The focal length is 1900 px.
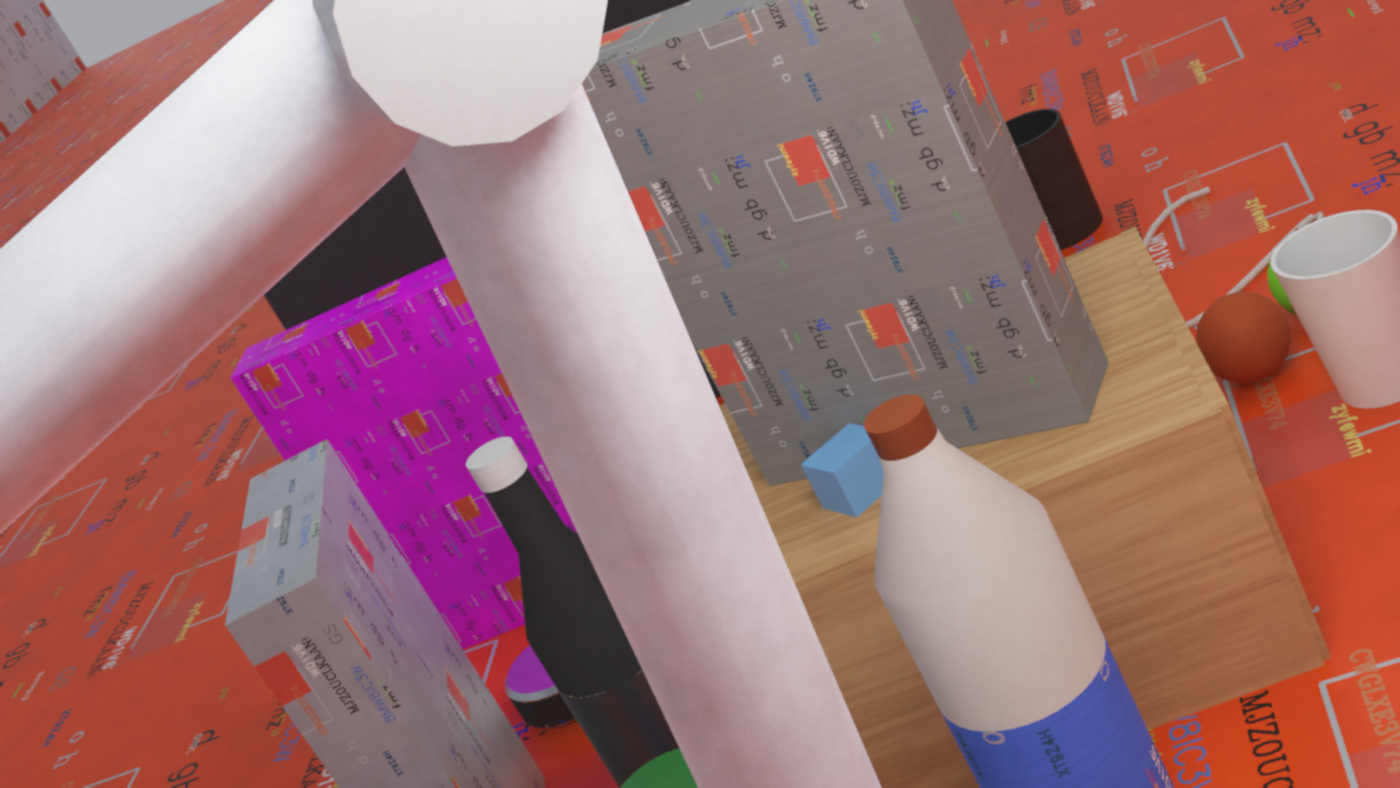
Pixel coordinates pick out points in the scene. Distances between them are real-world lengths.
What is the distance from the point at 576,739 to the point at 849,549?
389 mm

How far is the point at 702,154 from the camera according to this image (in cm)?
104.2

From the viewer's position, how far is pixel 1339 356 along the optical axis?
1246mm

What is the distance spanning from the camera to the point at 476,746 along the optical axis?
1.203m

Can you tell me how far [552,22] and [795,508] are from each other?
0.585 meters

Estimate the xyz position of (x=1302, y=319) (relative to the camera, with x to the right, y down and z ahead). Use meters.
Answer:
(0.397, -0.049, 1.251)

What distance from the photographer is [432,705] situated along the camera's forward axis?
45.30 inches

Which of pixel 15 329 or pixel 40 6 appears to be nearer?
pixel 15 329

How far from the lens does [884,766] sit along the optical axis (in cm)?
110.8

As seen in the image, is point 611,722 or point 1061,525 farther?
point 611,722

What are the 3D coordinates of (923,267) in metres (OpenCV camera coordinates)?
(0.122, -0.069, 1.034)

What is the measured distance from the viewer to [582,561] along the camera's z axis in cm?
109.4

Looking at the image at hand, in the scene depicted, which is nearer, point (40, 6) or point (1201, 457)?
point (1201, 457)

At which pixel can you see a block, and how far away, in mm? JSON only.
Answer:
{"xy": [846, 472], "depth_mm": 1075}

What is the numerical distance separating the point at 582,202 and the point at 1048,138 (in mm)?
1095

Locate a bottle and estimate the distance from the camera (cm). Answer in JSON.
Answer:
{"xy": [999, 619], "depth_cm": 87.0}

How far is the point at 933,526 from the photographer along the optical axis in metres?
0.867

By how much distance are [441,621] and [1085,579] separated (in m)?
0.452

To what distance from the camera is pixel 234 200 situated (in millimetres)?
576
